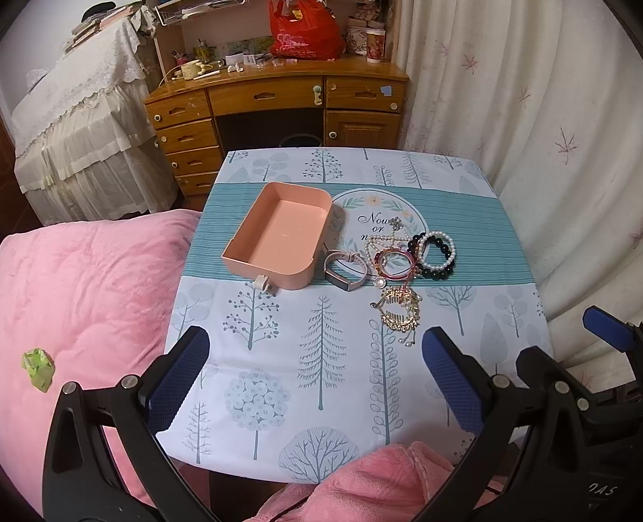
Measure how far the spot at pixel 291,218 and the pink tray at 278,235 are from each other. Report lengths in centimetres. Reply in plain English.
The actual distance between the spot at pixel 291,218 and the pink tray at 278,235 is close to 4.3 centimetres.
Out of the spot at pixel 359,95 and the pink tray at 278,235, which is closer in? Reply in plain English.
Depth-wise, of the spot at pixel 359,95 and the pink tray at 278,235, the nearer is the pink tray at 278,235.
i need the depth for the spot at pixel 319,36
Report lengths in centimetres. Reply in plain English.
From where the picture was taken, the spot at pixel 319,36 is about 75.3 centimetres away.
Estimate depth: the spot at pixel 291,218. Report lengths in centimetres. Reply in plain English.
The distance between the lens and the spot at pixel 291,218 is 45.0 centimetres.
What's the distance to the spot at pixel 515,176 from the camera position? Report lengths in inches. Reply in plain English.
Looking through the camera, the spot at pixel 515,176 is about 16.6 inches away.
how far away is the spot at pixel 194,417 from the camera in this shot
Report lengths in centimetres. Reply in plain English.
The z-distance from the camera to the spot at pixel 194,417 is 27.0 centimetres.
